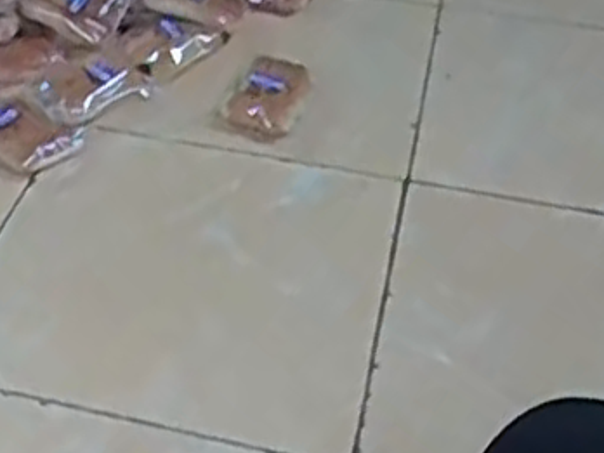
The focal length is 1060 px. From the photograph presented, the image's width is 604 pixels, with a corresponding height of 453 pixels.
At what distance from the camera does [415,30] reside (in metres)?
1.484

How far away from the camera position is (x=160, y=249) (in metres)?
1.109

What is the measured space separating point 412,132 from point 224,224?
275mm

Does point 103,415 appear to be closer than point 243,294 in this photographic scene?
Yes

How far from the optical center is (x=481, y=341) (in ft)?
3.550

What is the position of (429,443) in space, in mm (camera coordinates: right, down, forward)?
(110, 189, 943)

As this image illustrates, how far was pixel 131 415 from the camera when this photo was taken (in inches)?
37.19

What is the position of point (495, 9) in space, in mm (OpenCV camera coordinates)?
(269, -304, 1509)

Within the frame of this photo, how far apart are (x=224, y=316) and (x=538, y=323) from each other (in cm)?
32.3

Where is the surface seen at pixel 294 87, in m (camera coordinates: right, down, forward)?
(-0.010, -0.168, 1.289)

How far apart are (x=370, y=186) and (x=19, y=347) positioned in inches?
16.76

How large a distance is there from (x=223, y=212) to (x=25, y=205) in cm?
21.3

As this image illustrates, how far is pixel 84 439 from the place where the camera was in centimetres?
90.9

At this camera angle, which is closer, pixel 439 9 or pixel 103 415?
pixel 103 415

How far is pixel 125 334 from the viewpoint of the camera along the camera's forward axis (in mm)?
1023

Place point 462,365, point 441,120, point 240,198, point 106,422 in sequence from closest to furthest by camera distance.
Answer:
1. point 106,422
2. point 462,365
3. point 240,198
4. point 441,120

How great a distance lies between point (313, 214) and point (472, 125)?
0.331 meters

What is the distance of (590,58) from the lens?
1432 millimetres

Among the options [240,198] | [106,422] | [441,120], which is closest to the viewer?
[106,422]

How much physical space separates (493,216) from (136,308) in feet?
1.304

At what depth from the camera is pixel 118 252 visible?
1.097 meters

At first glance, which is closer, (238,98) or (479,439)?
(479,439)

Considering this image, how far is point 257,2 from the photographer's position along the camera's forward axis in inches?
57.08
